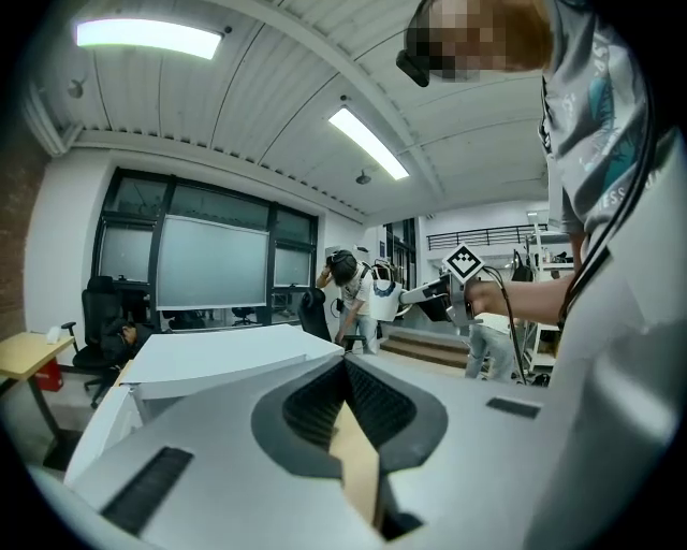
Operator: If I'm looking through this camera, how far away is the point at <363, 138>?
[A] 1.24 m [B] 0.67 m
Robot: [A] 1.24 m
Operator: Depth estimate for the point at <232, 313>, please.
[A] 3.81 m [B] 2.18 m
Robot: [B] 2.18 m
Operator: Are the camera and the point at <287, 350> separated by more than 0.7 m?
[A] No [B] Yes
Robot: [A] No
Operator: Work out which of the point at <203, 260> and the point at <265, 316> is closer to the camera.
[A] the point at <203, 260> [B] the point at <265, 316>
Robot: [A] the point at <203, 260>
Operator: Checking: how far is the point at <281, 215> from my camera right now?
[A] 1.50 m [B] 0.79 m [C] 5.37 m [D] 2.84 m
Robot: [D] 2.84 m
